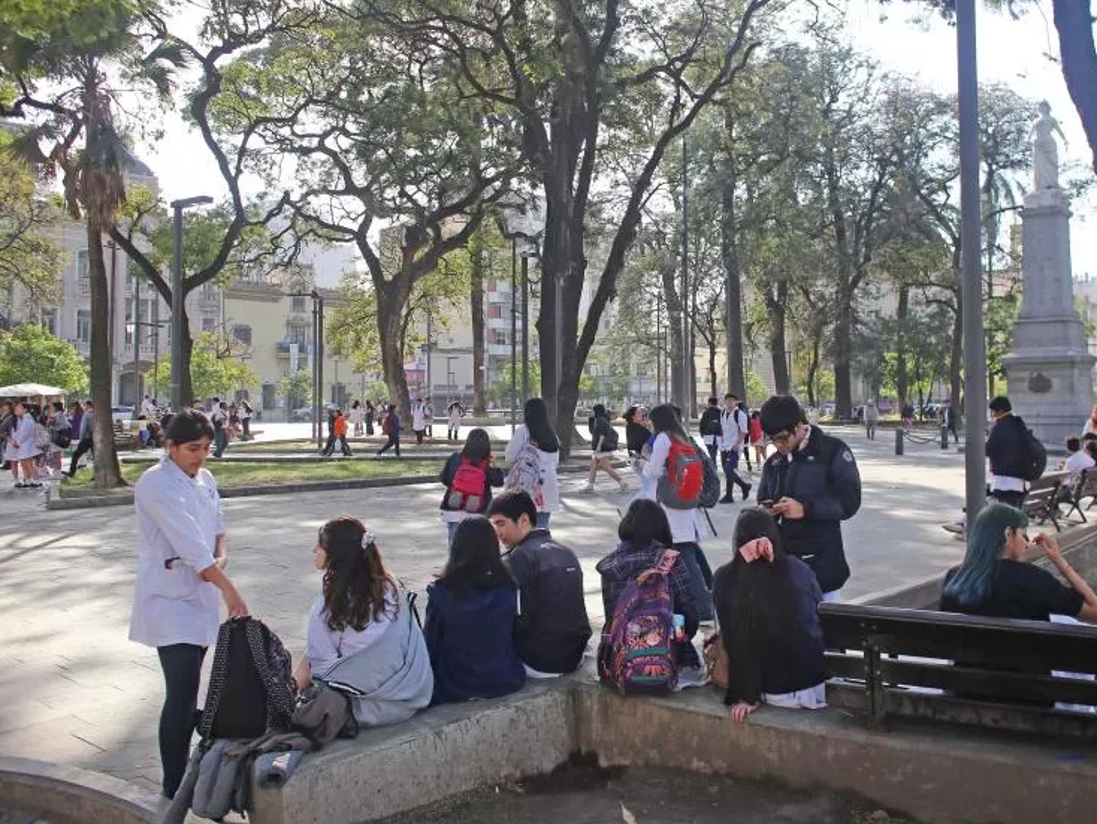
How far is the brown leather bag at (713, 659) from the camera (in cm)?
490.6
